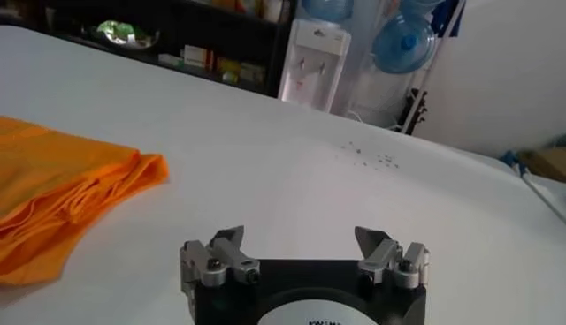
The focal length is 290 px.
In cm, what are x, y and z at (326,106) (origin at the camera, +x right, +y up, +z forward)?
(22.3, 31.7, 160.2)

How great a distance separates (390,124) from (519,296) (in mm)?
1737

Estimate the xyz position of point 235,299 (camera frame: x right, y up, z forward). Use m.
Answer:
(-0.023, -0.061, 0.130)

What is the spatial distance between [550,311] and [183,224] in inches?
15.38

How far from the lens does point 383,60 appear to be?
1.444 metres

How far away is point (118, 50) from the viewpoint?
5.690ft

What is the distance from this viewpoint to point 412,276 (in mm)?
148

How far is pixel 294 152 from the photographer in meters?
0.473

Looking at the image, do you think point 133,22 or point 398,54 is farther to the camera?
point 133,22

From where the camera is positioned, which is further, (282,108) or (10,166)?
(282,108)

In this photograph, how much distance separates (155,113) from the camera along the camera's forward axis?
0.483 m

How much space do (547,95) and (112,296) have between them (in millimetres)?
2300

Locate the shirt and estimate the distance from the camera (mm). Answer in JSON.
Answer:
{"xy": [53, 185], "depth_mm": 266}

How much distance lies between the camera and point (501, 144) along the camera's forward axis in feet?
6.199

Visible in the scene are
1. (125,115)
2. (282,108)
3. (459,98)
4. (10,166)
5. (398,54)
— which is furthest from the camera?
(459,98)

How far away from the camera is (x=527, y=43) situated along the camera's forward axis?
159.9 cm

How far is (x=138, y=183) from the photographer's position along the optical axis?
1.067 ft

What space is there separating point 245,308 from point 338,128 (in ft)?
1.654
